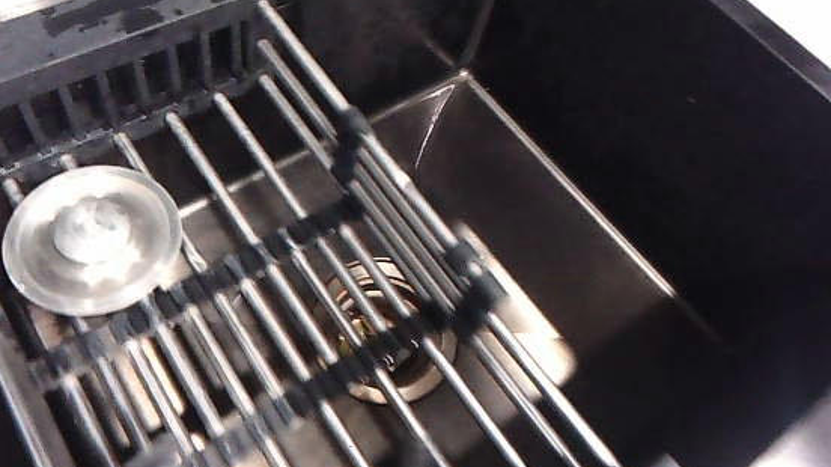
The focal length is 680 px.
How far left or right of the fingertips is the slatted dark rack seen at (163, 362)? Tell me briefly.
9 cm left, roughly.
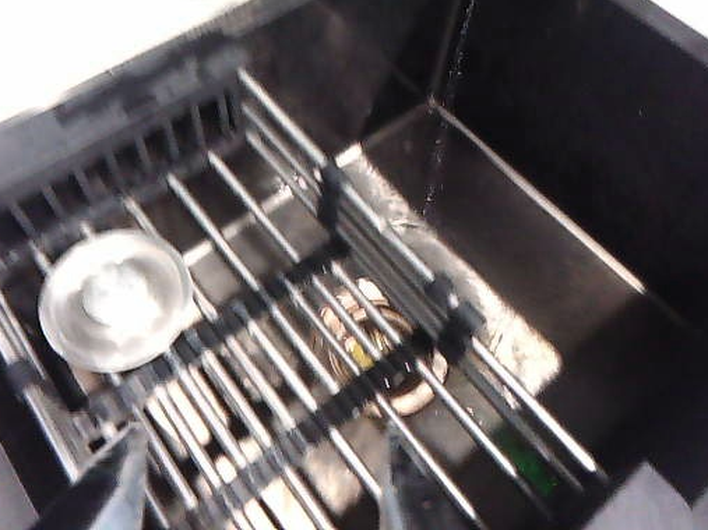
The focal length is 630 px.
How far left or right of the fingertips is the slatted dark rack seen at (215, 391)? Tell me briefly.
6 cm left, roughly.
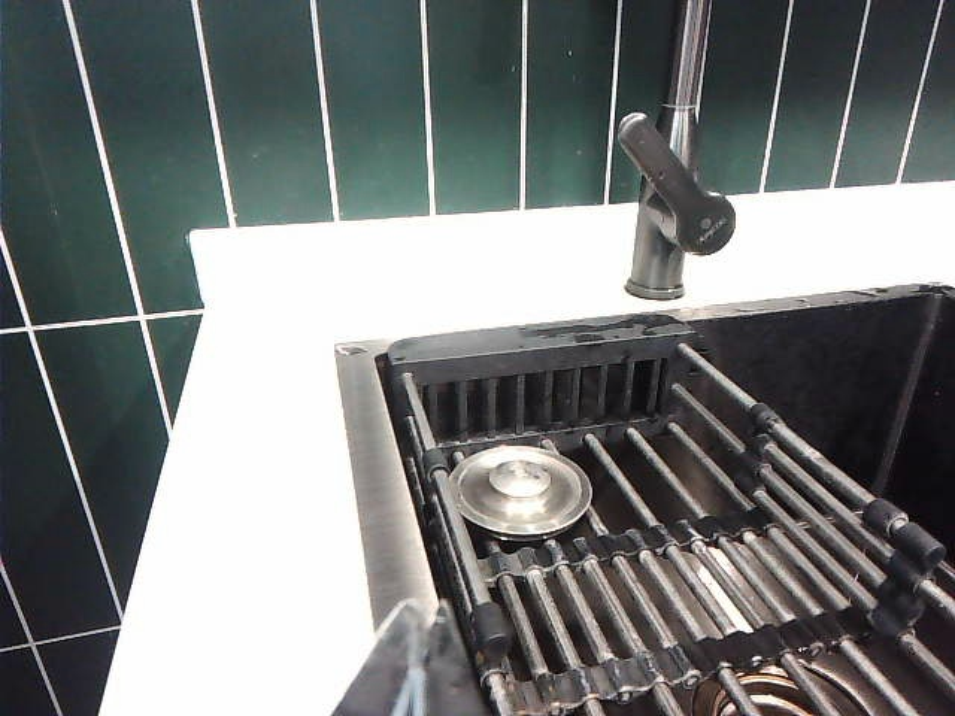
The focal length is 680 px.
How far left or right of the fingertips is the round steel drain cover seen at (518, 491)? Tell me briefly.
2 cm right, roughly.
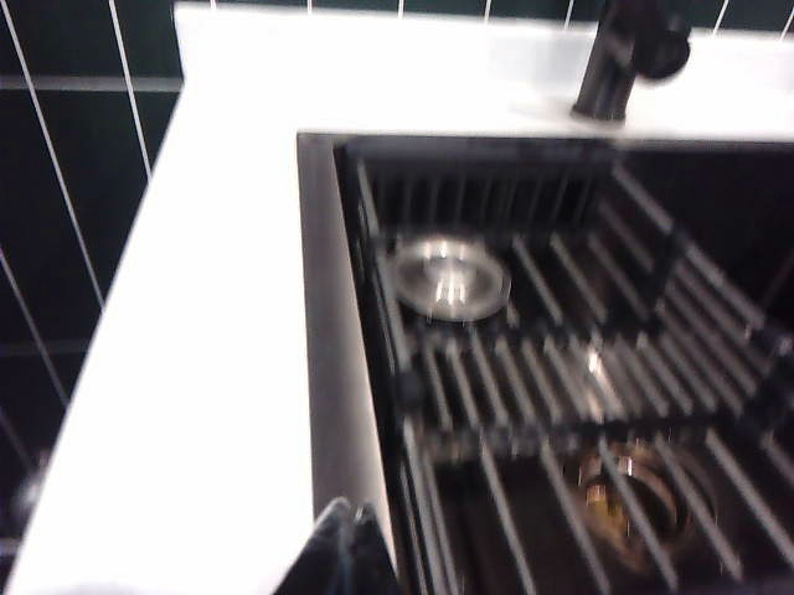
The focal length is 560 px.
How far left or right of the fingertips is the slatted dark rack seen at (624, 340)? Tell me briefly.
15 cm right, roughly.
